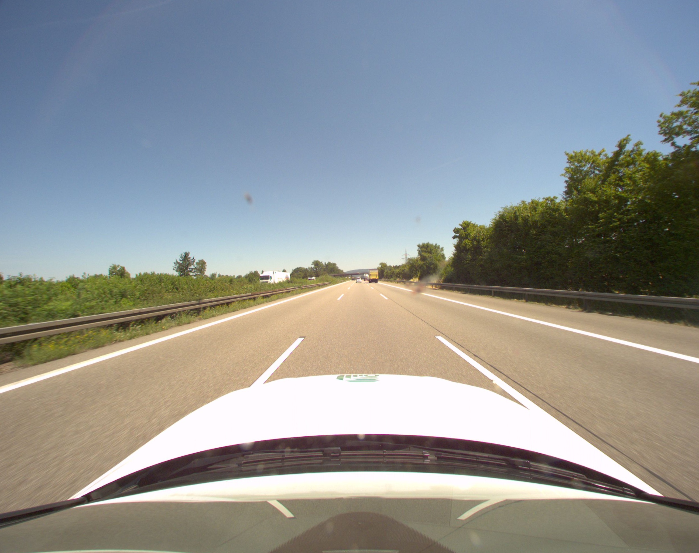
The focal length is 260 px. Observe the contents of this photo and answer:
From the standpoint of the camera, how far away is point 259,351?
556 cm

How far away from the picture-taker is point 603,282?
13.7 m

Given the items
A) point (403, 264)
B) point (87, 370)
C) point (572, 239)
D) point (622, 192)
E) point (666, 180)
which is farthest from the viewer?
point (403, 264)

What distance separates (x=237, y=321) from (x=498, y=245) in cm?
2294

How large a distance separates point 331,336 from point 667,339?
25.6 ft

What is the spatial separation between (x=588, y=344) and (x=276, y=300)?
16663 millimetres

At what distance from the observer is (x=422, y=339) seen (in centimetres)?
633

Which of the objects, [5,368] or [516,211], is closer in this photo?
[5,368]

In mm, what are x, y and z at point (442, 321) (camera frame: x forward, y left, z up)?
(8763, -2960, -1539)

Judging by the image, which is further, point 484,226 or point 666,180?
point 484,226

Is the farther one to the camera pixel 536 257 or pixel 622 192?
pixel 536 257

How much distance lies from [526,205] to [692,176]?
38.3 ft

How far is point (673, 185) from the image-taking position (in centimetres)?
1024

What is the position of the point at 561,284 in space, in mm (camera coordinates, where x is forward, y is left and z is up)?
(16141, -12754, -579)

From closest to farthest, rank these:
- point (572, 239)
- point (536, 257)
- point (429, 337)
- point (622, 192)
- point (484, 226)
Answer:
point (429, 337) → point (622, 192) → point (572, 239) → point (536, 257) → point (484, 226)

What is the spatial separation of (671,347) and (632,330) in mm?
1838

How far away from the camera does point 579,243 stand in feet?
48.4

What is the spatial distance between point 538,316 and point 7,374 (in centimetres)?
1355

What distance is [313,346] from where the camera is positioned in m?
6.07

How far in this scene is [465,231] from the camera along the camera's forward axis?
31.2 meters

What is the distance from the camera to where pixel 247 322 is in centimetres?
925

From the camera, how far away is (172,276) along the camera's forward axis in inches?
1749

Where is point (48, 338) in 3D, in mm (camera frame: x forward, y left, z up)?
(5898, 6900, -1411)
